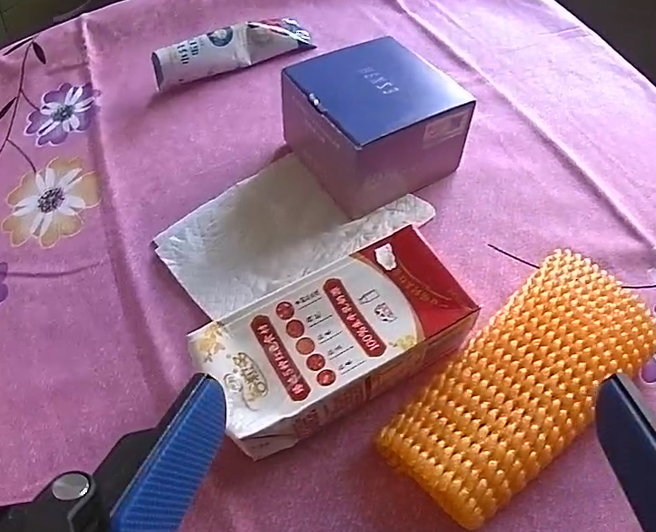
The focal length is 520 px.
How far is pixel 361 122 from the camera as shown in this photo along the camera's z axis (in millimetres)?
245

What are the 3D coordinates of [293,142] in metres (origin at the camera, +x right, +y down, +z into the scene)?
(-0.022, -0.073, 0.304)

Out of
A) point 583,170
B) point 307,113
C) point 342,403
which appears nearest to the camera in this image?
point 342,403

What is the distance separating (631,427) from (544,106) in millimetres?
308

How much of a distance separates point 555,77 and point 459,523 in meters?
0.33

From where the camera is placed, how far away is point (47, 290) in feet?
0.86

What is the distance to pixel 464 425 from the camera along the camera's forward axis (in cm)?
19.6

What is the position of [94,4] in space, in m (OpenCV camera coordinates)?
(-0.836, -0.871, 1.497)

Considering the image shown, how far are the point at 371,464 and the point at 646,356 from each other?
0.14m

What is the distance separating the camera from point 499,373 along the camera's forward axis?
206 mm

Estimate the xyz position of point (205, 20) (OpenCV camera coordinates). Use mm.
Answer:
(-109, -203, 394)

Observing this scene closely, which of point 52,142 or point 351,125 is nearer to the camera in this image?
point 351,125

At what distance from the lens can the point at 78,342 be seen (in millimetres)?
244

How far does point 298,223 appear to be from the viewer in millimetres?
280

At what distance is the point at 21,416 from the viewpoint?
8.71 inches

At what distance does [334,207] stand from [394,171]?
0.132ft

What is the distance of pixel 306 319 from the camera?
0.703ft

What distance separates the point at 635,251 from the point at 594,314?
81mm

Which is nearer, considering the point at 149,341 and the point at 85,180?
the point at 149,341

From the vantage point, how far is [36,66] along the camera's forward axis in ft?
1.18

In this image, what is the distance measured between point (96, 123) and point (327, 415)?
0.867ft

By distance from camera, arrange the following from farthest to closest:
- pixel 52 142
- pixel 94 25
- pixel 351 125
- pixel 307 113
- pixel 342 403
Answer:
pixel 94 25 → pixel 52 142 → pixel 307 113 → pixel 351 125 → pixel 342 403

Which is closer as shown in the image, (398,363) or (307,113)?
(398,363)
